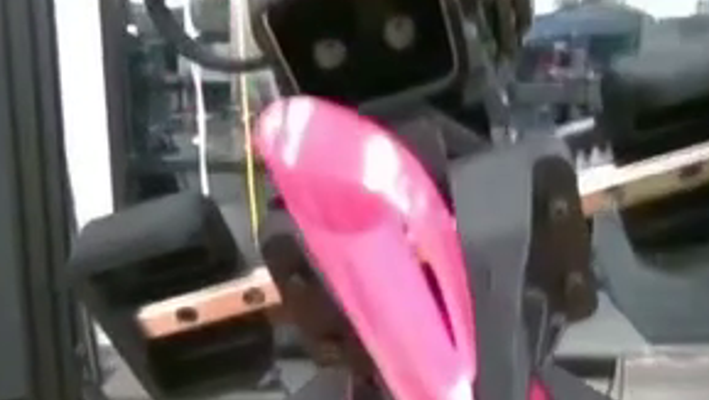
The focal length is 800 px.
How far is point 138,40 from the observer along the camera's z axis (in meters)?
3.756

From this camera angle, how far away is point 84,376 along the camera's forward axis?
0.665m

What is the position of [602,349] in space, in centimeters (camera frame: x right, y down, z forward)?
(35.5, 21.5, 111.6)

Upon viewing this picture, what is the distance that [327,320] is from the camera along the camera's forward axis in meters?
0.202

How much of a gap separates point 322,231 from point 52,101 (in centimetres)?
58.7

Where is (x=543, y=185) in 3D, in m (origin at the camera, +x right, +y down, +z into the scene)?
(0.049, -0.004, 0.205)

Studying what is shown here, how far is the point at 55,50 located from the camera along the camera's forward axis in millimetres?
632

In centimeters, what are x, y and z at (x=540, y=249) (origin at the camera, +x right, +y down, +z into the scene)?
(4.9, 1.3, 20.6)

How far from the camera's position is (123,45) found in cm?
373.0

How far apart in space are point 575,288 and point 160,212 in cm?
11.4

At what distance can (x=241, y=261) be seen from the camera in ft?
0.737

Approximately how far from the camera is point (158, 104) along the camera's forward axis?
379.6 cm

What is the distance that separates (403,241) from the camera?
103 mm

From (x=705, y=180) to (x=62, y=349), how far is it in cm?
56.7

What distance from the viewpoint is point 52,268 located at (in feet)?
2.114
